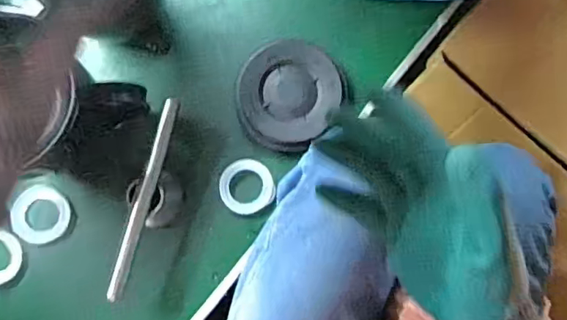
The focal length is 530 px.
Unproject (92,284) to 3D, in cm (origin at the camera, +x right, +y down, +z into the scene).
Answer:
(-21.2, 13.8, 59.1)

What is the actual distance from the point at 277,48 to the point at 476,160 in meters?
0.355

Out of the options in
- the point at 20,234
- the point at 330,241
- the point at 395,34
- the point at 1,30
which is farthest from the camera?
the point at 395,34

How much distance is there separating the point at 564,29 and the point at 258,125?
0.378 meters

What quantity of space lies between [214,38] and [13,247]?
12.36 inches

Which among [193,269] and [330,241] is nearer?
[330,241]

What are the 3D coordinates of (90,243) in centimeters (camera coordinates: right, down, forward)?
(-21.3, 9.2, 58.6)

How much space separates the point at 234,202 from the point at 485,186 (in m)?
0.353

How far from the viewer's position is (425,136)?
1.029 ft

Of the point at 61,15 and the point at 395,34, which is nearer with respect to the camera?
the point at 61,15

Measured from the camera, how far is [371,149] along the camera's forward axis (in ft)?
1.147

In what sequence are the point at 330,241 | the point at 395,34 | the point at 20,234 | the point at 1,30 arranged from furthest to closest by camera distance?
the point at 395,34 > the point at 20,234 > the point at 330,241 > the point at 1,30

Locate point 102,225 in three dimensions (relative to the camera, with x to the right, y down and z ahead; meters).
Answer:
(-0.200, 0.073, 0.588)

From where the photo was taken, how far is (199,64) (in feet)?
1.969

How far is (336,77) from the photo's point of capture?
0.573m

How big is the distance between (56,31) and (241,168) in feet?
1.168

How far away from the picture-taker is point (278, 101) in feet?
1.902

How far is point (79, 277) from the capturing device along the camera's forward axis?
1.923 ft

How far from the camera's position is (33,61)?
0.765ft

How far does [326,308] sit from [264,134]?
20.0 centimetres

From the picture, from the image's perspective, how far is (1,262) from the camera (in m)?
0.564

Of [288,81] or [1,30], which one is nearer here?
[1,30]

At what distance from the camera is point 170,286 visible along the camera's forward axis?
58.5 centimetres
